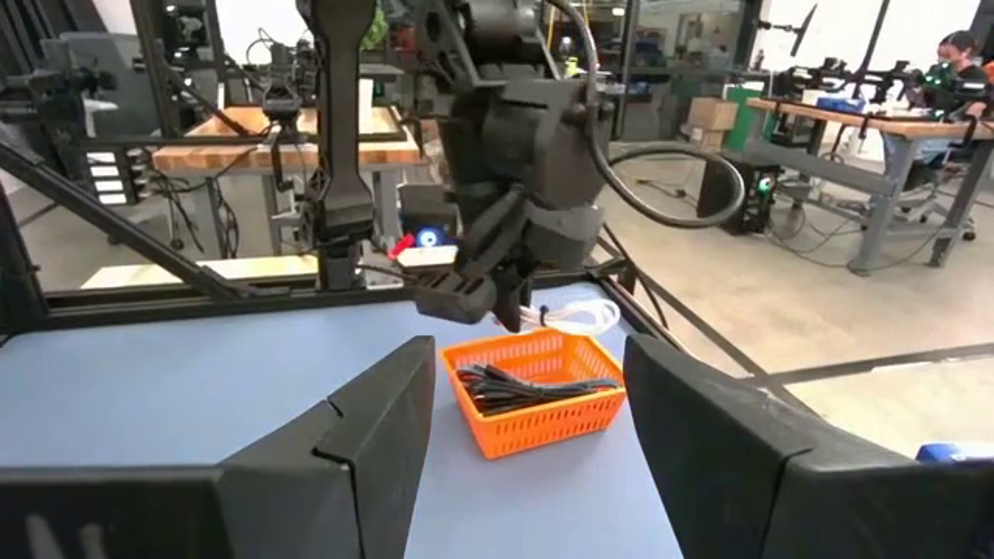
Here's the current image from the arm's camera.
The orange basket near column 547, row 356 lies to the gripper's right.
The along-axis distance from the fingertips to the orange basket works out to 36.7 cm.
